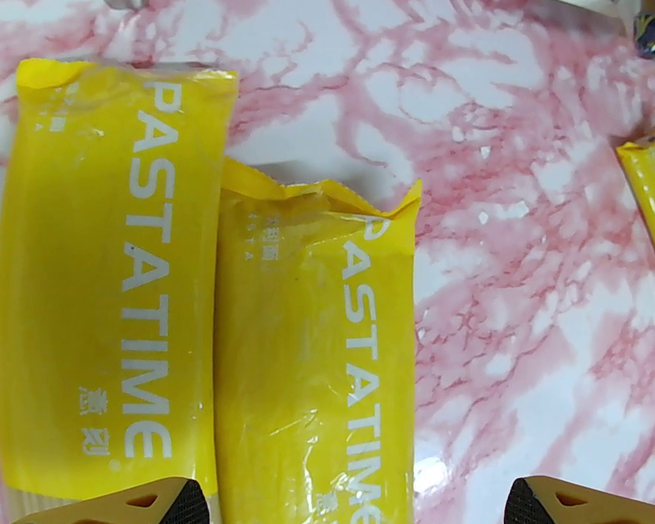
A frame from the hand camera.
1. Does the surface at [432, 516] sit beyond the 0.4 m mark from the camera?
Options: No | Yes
No
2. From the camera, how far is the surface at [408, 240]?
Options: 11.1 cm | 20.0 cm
20.0 cm
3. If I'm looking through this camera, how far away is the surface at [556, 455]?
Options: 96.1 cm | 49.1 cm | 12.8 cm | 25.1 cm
25.1 cm
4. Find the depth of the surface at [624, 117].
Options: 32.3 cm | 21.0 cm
32.3 cm
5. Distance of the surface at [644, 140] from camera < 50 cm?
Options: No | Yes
Yes
